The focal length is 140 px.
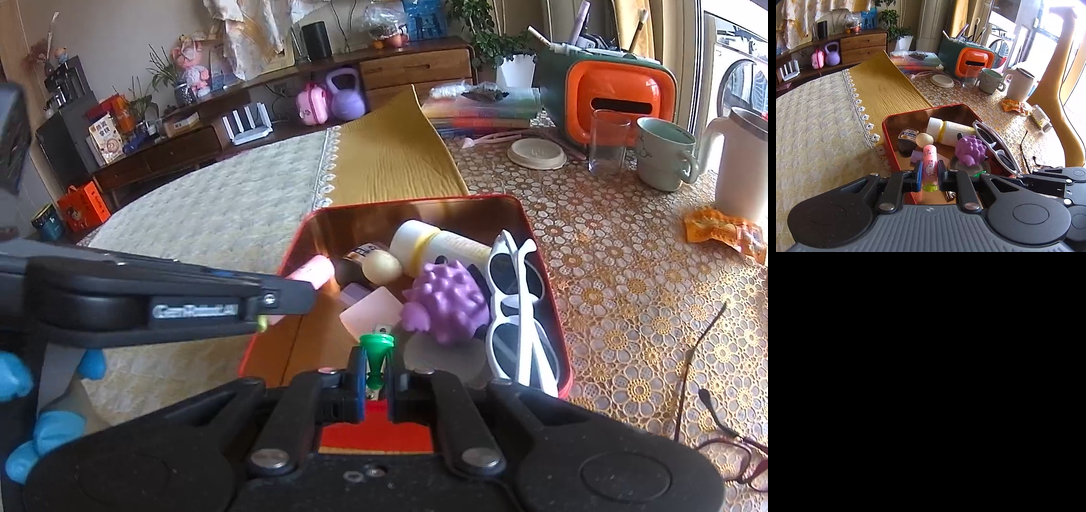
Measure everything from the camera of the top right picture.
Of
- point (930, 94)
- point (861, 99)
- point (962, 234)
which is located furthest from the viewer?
point (930, 94)

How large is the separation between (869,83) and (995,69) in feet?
6.717

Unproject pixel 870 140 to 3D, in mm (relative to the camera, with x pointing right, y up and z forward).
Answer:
(-119, -23, 274)

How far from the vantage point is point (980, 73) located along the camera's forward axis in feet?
1.580

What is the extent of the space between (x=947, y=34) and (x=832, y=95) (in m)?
1.418

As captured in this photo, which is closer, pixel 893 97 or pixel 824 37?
pixel 893 97

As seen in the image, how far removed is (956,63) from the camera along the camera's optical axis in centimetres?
46.4

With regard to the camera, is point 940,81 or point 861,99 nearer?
point 861,99

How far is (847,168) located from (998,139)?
270mm

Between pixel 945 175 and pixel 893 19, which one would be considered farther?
pixel 893 19

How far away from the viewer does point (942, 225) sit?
4.8 centimetres

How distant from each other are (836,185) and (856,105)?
214 millimetres

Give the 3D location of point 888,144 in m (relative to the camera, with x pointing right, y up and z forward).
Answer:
(-0.059, -0.022, 0.204)

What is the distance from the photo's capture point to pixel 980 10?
3.586 feet

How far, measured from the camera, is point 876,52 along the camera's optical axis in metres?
1.341

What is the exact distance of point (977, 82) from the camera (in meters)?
0.524

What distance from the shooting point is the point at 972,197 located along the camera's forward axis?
0.066 metres

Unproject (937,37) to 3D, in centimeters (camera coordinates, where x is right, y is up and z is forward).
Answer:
(9.0, 105.1, 143.6)

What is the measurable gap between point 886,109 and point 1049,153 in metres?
0.500

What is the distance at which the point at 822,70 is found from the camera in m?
1.137

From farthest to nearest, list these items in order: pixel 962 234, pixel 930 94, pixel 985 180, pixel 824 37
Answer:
pixel 824 37 > pixel 930 94 > pixel 985 180 > pixel 962 234

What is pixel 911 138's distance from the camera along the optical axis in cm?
26.1

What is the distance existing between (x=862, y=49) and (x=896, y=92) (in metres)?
1.262
